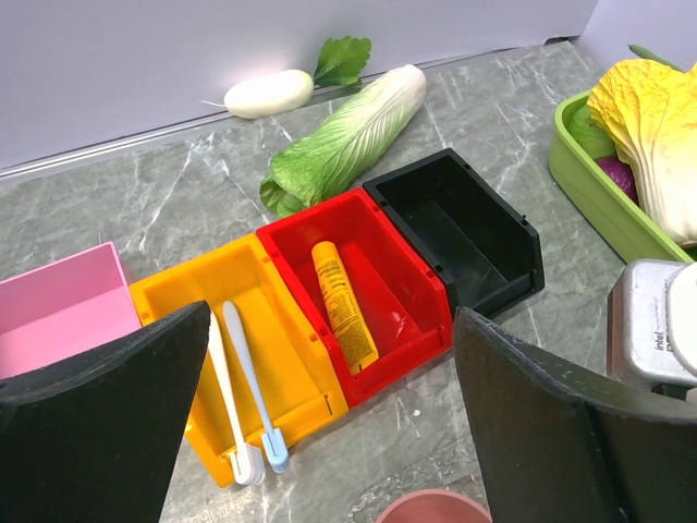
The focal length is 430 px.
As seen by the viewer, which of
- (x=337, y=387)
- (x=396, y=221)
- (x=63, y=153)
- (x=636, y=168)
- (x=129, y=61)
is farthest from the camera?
(x=63, y=153)

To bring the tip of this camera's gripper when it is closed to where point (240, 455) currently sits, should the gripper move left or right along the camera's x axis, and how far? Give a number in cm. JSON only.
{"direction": "left", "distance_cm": 7.5}

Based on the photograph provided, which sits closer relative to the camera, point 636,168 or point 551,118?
point 636,168

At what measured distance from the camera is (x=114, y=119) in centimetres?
56.8

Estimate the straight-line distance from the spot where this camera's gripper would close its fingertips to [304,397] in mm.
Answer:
266

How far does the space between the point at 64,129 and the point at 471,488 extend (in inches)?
24.69

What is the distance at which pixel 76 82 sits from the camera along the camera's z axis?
50.9 cm

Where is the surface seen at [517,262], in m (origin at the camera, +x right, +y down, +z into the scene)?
(0.182, -0.002, 0.452)

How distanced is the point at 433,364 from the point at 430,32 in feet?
1.737

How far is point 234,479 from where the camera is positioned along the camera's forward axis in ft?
1.069

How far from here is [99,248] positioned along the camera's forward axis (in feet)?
1.292

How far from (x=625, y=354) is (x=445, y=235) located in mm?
384

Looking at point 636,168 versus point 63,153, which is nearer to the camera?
point 636,168

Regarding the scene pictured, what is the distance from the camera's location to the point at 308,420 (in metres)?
0.353

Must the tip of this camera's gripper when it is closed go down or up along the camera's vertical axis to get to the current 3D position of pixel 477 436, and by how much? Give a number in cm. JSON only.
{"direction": "down", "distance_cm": 3.1}

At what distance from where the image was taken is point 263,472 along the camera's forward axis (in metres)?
0.322

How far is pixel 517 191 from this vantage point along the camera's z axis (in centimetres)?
55.7

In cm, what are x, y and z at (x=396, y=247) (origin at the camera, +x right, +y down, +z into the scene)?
(4.8, -1.6, 41.0)

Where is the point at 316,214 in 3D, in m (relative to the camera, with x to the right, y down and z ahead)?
(-0.030, -0.050, 0.424)

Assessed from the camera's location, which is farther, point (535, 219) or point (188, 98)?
point (188, 98)

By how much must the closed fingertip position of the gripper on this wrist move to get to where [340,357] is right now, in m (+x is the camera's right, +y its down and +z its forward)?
(0.000, 0.059, 0.203)

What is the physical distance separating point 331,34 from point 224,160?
9.45 inches

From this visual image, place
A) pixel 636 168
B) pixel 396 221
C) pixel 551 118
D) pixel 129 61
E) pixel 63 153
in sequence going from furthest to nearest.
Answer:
pixel 551 118
pixel 63 153
pixel 129 61
pixel 636 168
pixel 396 221

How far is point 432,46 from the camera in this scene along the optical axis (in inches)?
27.39

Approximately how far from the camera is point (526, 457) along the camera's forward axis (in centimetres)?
8.7

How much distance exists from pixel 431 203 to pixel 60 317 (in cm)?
42.9

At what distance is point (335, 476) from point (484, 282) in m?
0.255
